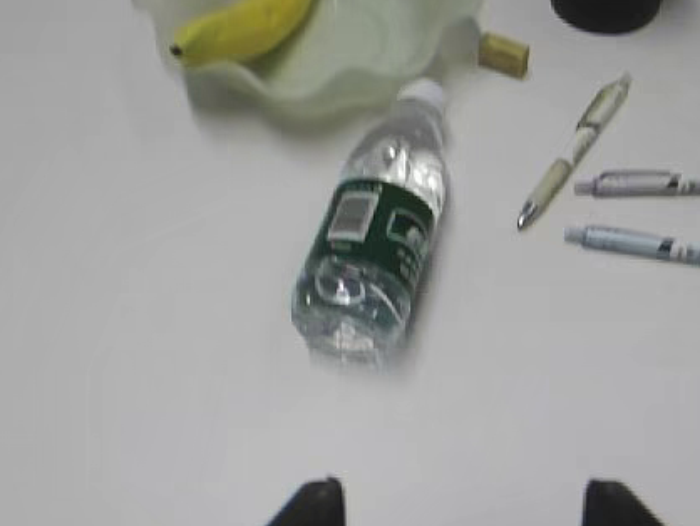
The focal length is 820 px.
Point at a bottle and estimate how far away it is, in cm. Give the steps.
Location: (354, 293)
Edge pixels: (330, 202), (434, 235)
Span in the image = √((434 − 330)² + (235 − 202)²) = 109 px
Physical span ≈ 5.7 cm
Depth = focal length × physical span / span in the image = 820 × 5.7 / 109 = 42.9 cm
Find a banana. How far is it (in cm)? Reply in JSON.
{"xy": [243, 30], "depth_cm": 50.5}
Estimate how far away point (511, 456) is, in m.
0.41
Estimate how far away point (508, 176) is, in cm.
50.2
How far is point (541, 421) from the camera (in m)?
0.42
